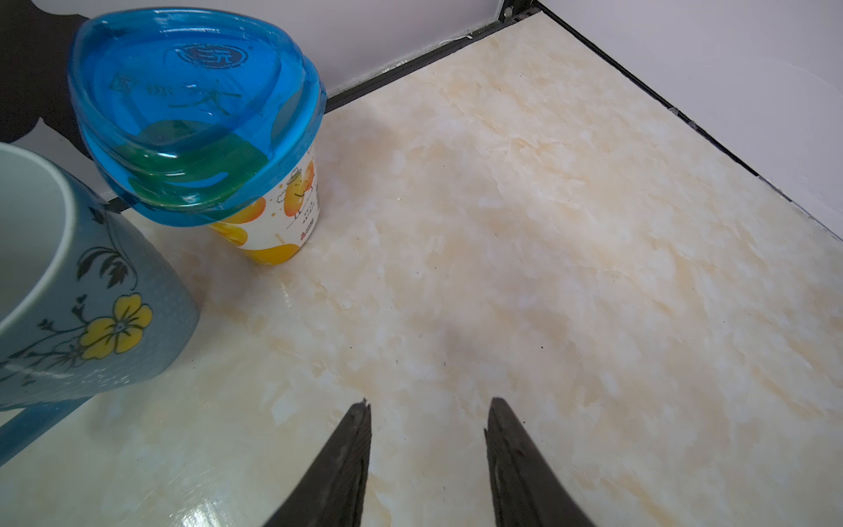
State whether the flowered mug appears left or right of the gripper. Left.
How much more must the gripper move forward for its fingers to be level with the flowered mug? 0.020m.
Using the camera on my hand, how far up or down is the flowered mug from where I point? 0.026m up.
